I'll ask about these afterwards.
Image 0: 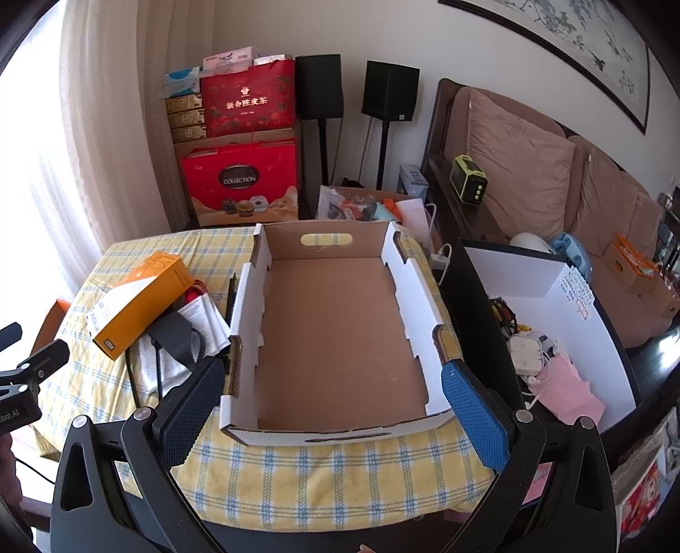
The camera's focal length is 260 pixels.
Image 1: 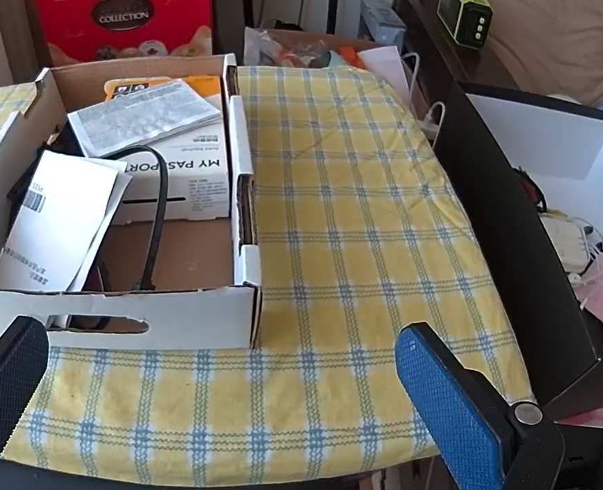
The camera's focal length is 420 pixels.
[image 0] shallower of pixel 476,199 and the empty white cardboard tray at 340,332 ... the empty white cardboard tray at 340,332
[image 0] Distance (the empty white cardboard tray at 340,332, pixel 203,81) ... 771 mm
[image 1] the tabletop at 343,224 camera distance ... 310 mm
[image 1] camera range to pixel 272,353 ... 235 mm
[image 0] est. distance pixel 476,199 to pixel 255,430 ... 648 mm
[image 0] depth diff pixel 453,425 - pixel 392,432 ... 30 mm
